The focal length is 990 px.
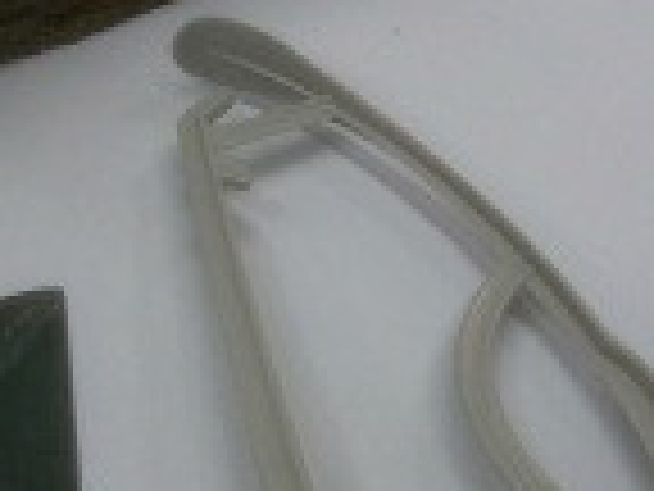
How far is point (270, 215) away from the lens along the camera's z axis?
12.76 inches

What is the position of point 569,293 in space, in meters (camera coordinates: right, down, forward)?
(0.067, 0.013, 0.271)

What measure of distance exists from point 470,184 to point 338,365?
7.7 cm

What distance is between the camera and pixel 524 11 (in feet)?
1.43

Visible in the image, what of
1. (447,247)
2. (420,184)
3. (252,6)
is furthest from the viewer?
(252,6)

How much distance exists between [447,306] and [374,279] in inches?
0.96

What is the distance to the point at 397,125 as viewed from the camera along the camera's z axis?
0.33 metres

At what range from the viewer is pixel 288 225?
0.32m

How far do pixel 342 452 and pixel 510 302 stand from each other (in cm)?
6.8

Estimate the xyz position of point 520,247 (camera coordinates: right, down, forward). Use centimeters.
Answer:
(5.6, 0.1, 28.8)

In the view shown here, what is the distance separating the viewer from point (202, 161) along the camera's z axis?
0.32 m

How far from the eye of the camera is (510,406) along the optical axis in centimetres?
25.7

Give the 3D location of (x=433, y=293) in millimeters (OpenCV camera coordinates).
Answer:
(32, 14, 294)

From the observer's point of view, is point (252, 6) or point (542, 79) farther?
point (252, 6)

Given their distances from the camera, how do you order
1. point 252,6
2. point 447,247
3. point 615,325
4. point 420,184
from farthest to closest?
point 252,6 > point 420,184 > point 447,247 > point 615,325

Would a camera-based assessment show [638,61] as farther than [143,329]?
Yes

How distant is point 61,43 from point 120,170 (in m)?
0.10

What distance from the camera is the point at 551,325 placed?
0.913 ft

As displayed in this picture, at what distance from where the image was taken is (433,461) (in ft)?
0.80

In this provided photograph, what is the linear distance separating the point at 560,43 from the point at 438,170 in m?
0.13

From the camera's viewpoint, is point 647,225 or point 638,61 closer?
point 647,225

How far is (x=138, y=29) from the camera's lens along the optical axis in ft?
1.41

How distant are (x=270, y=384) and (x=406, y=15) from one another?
22.8 centimetres
